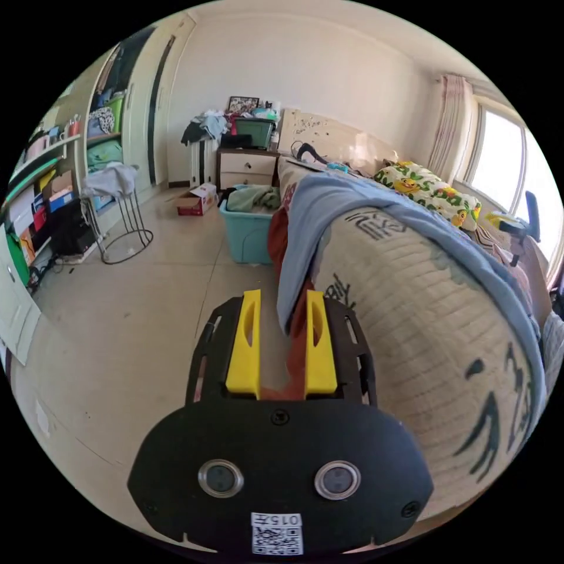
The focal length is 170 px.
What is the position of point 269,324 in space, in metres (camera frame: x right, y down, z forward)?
(-0.064, 0.157, 0.699)

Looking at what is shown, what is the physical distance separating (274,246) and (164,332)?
0.606m

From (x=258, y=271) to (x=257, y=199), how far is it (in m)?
0.394

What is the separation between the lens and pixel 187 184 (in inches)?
77.41

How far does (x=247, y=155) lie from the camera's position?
136.2cm

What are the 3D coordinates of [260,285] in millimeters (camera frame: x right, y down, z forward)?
(-122, -11, 846)

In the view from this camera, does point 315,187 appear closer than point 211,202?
Yes

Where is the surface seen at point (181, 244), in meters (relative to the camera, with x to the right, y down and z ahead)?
(-0.708, -0.303, 0.990)

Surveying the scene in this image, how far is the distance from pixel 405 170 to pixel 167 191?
10.481 ft

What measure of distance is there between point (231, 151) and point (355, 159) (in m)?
1.763

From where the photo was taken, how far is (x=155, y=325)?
1.876 ft

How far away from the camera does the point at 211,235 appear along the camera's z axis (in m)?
1.117

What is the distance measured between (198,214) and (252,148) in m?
1.045

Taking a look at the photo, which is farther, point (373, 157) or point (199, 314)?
point (373, 157)

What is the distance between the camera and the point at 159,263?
2.717ft

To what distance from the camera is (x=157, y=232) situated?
3.440 feet

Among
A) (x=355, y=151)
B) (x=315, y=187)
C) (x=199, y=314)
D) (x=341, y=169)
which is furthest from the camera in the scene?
(x=355, y=151)

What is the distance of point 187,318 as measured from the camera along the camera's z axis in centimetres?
63.7

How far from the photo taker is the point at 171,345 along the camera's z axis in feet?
1.764

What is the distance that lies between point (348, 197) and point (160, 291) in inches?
34.63

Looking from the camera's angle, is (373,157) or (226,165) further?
(373,157)

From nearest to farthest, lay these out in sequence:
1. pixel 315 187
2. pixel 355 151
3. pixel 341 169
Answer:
1. pixel 315 187
2. pixel 341 169
3. pixel 355 151

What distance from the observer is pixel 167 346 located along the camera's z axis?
0.529 metres
